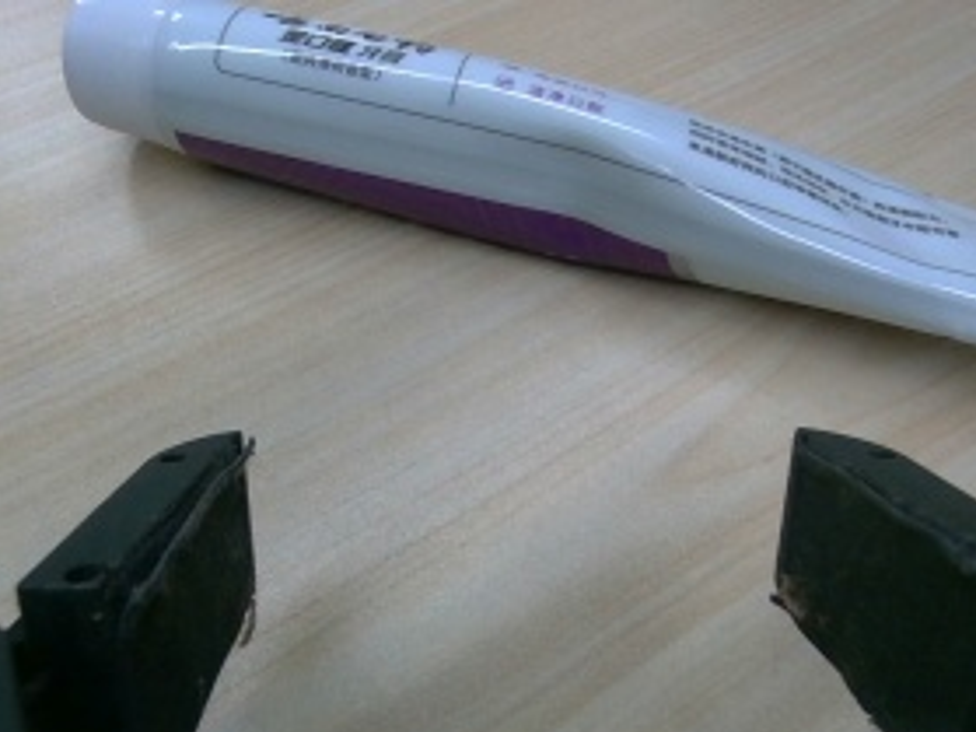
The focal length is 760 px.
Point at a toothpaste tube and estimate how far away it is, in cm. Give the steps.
Position in the image: (488, 148)
Opposite edges: (586, 260), (627, 97)
Apparent size = sqrt((627 - 586)^2 + (260 - 97)^2) = 168 px
Real size ≈ 3.1 cm
Distance from the camera = focal length * real size / apparent size = 760 * 3.1 / 168 = 14.0 cm
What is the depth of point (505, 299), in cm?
15.2
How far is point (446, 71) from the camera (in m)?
0.140
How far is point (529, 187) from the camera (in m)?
0.143
